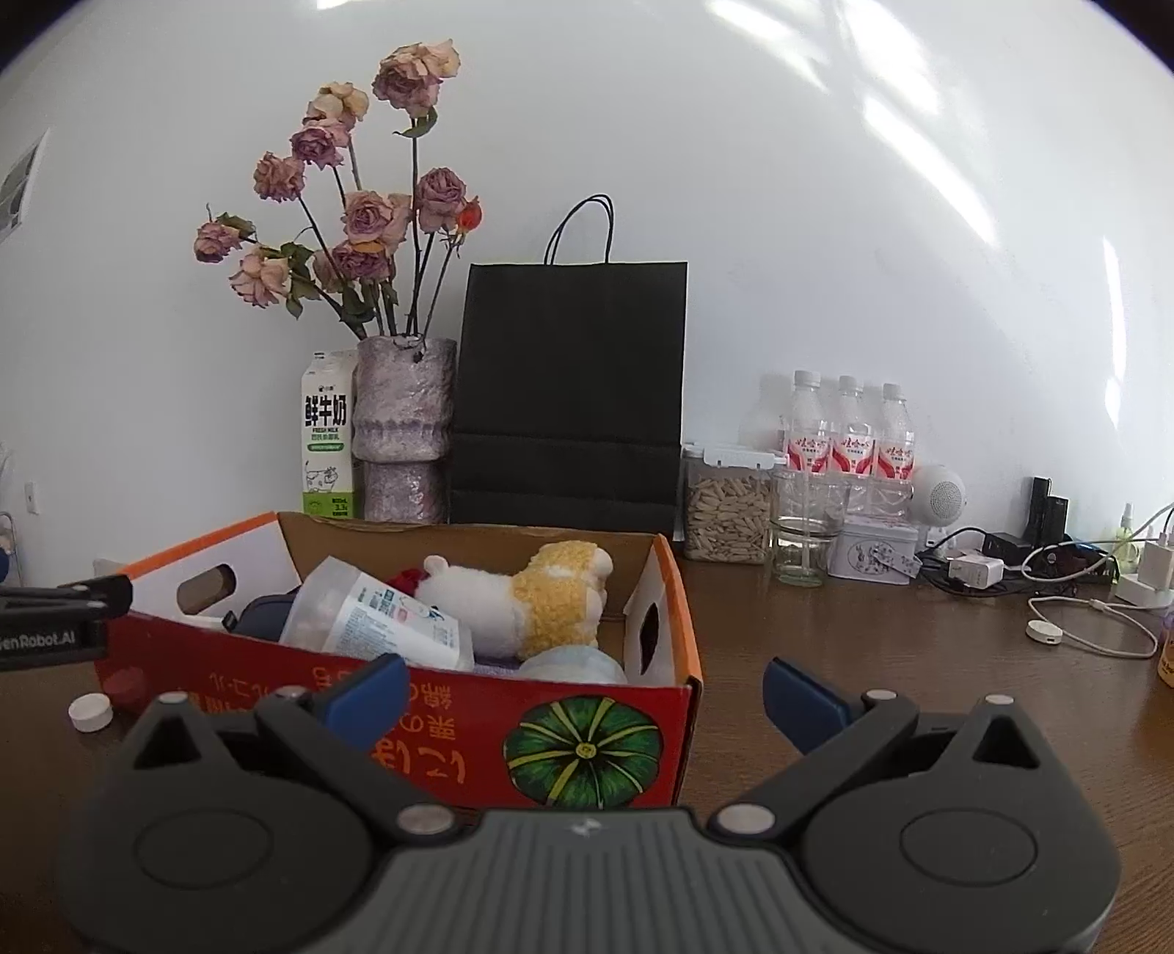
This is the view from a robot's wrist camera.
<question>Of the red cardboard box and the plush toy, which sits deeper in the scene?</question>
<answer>Measured from the camera, the farther of the red cardboard box and the plush toy is the plush toy.</answer>
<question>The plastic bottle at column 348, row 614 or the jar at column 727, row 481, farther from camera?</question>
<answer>Of the plastic bottle at column 348, row 614 and the jar at column 727, row 481, the one farther from the camera is the jar.</answer>
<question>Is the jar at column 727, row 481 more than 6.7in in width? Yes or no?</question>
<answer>No</answer>
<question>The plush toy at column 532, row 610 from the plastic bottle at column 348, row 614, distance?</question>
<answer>The distance separating the plush toy at column 532, row 610 and the plastic bottle at column 348, row 614 is roughly 4.9in.</answer>
